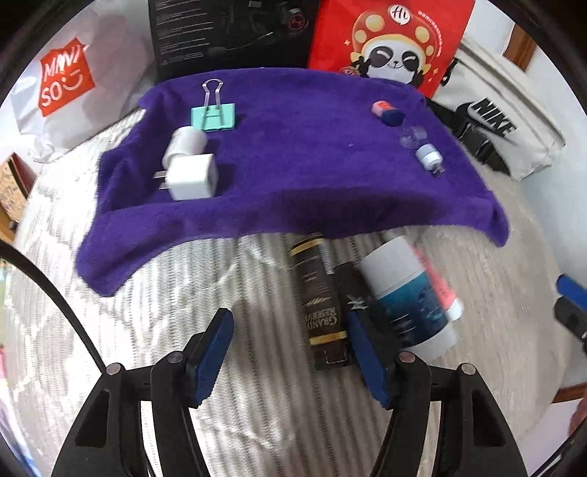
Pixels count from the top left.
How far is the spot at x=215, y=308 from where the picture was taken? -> Maybe 5.0 in.
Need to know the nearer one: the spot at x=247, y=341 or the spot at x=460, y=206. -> That would be the spot at x=247, y=341.
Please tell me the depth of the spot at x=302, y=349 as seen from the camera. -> 4.8 in from the camera.
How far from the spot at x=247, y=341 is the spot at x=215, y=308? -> About 1.1 in apart.
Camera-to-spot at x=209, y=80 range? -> That's 7.4 in.
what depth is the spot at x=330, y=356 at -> Its depth is about 4.2 in.
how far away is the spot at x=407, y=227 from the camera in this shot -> I'd estimate 6.5 in.
